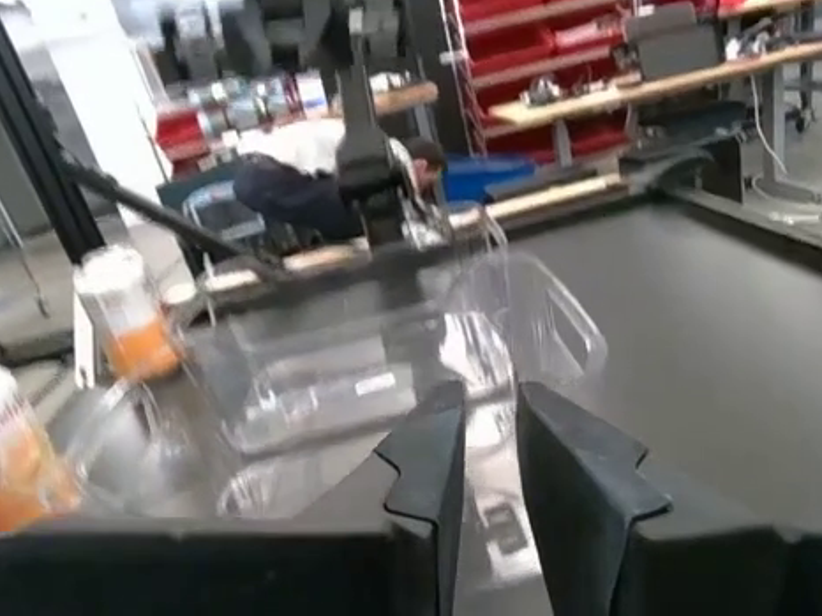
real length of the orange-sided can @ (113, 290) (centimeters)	15
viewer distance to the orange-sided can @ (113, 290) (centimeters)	56
